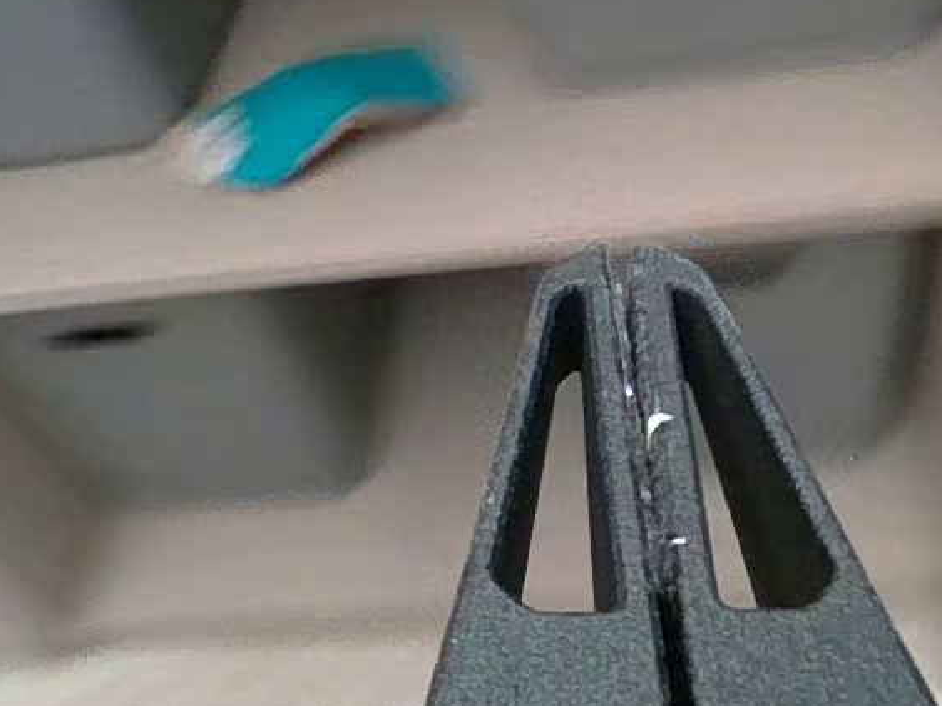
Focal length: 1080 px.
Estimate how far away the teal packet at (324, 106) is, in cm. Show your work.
True span ≈ 16.8 cm
Endpoints: (184, 173), (435, 54)
Span in pixels = √((435 − 184)² + (173 − 54)²) = 278 px
Distance from the camera = focal length × true span ÷ span in pixels = 1080 × 16.8 ÷ 278 = 65.3 cm
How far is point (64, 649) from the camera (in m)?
0.935
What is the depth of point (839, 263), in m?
0.689
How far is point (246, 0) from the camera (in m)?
0.759
